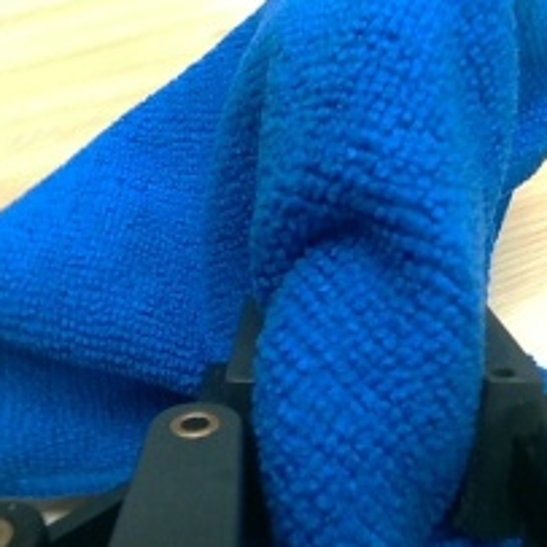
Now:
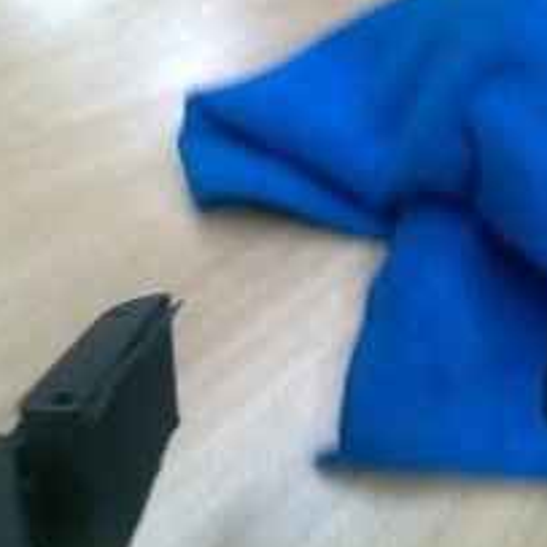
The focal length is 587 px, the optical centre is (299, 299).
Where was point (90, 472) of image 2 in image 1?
on the gripper
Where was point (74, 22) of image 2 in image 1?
out of view
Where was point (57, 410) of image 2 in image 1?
on the gripper
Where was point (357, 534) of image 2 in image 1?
out of view
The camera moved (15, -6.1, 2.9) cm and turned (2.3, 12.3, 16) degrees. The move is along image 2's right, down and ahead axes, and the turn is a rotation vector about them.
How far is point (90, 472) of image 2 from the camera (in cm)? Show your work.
Match in image 1: it moves with the camera, so can't triangulate
Depth ≈ 6.5 cm
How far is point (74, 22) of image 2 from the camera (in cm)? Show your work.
Match in image 1: out of view, so can't triangulate
Depth ≈ 26.3 cm
